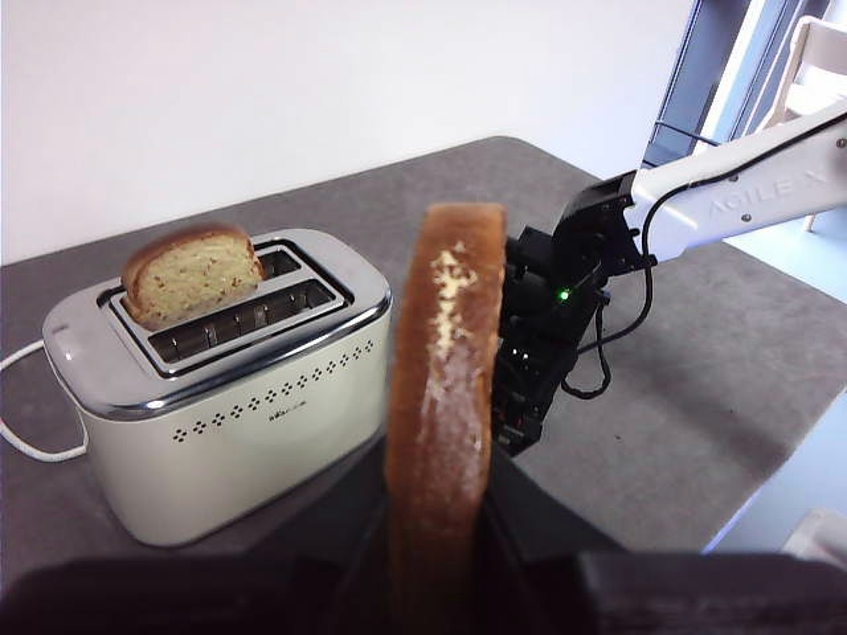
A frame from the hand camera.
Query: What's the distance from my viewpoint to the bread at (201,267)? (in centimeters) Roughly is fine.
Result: 47
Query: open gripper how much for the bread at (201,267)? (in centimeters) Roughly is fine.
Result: 6
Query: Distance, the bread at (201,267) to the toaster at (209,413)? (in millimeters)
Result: 119
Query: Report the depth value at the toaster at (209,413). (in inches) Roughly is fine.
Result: 17
